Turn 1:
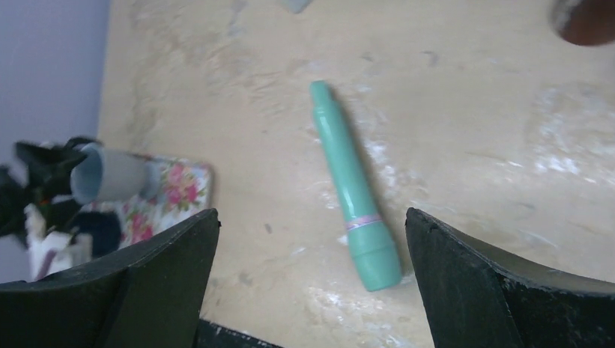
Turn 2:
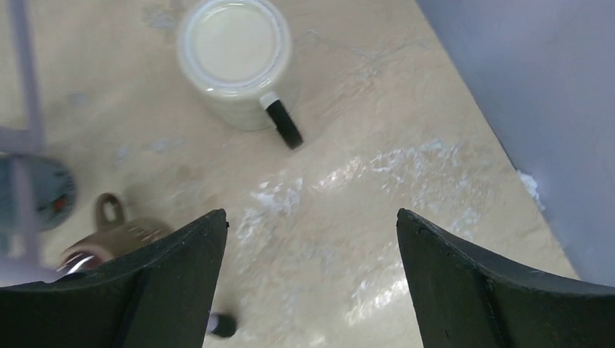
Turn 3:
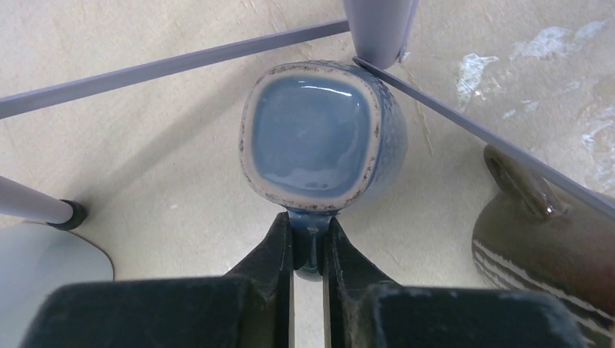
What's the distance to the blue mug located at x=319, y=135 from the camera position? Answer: ~9.4 cm.
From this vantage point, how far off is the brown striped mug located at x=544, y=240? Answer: ~11.6 cm.
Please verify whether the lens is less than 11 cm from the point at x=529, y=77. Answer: No.
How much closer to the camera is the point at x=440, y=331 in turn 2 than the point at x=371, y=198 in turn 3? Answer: 7.7 cm.
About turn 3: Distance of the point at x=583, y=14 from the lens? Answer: ~14.9 cm.
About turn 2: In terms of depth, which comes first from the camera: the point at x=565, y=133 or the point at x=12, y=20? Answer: The point at x=565, y=133.
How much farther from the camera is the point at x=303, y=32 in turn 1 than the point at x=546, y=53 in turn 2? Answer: 16.8 cm.
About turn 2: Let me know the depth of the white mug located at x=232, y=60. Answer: ~22.5 cm.
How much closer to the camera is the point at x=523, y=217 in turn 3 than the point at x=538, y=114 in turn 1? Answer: 14.6 cm.
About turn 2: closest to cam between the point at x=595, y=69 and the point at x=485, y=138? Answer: The point at x=595, y=69.
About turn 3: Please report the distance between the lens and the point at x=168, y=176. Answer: ~20.5 cm.
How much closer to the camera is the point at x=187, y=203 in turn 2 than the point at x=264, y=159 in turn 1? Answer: 12.7 cm.
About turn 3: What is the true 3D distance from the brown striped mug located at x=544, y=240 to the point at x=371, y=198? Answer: ~8.1 cm.
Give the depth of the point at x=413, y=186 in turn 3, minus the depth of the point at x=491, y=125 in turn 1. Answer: -12.3 cm.
